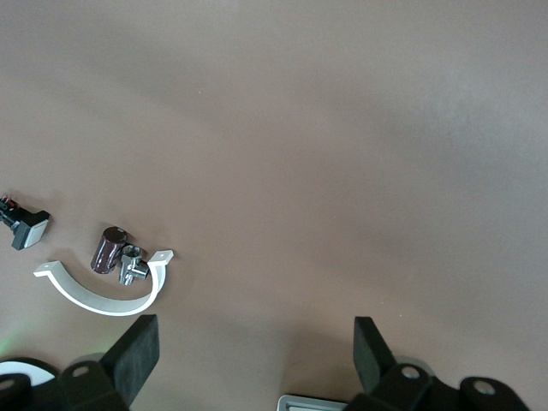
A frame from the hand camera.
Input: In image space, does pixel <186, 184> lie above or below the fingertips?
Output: Above.
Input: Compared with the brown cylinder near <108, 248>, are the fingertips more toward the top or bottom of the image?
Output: Bottom.
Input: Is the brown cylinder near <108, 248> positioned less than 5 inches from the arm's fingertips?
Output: No.
